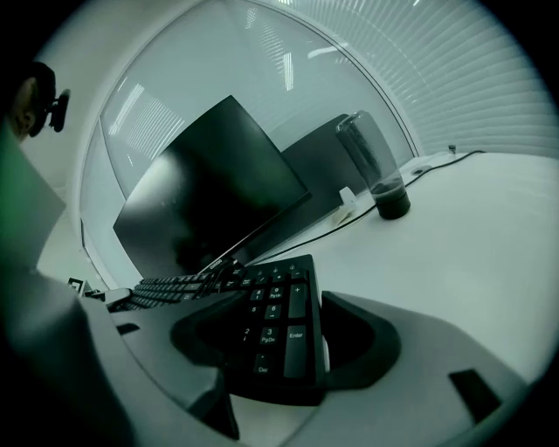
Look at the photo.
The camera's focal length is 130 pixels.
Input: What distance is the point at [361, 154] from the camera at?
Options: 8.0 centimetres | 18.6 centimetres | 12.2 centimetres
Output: 18.6 centimetres
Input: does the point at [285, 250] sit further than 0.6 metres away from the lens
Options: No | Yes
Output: No
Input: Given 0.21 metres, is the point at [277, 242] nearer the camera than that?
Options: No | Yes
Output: No
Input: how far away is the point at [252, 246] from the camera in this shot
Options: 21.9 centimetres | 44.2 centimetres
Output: 44.2 centimetres
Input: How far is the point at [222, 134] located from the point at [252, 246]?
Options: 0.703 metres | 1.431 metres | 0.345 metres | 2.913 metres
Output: 0.345 metres
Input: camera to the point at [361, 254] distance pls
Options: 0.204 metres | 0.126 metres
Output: 0.204 metres
